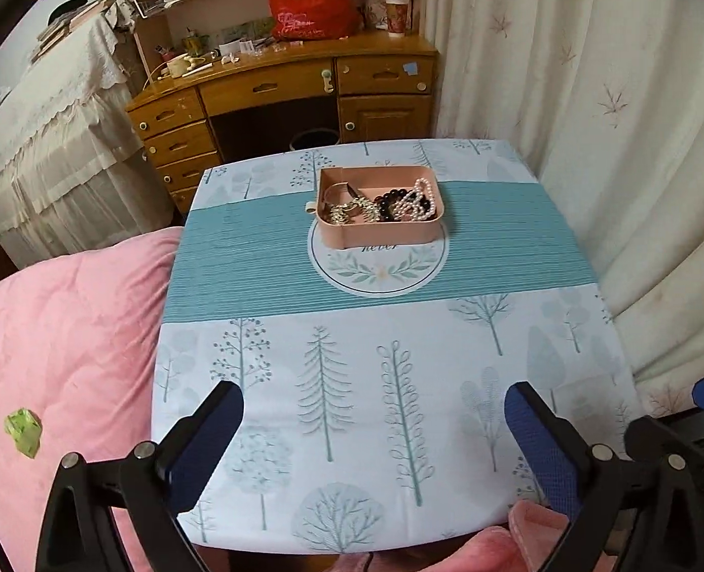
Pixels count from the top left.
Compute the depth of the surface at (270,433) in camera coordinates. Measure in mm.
Approximately 314 millimetres.
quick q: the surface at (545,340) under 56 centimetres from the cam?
Yes.
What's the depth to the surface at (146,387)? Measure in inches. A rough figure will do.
Approximately 20 inches.
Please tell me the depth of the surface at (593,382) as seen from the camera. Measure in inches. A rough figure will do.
Approximately 12 inches.
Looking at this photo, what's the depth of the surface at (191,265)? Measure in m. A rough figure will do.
Approximately 0.45 metres.
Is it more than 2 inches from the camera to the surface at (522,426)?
Yes.
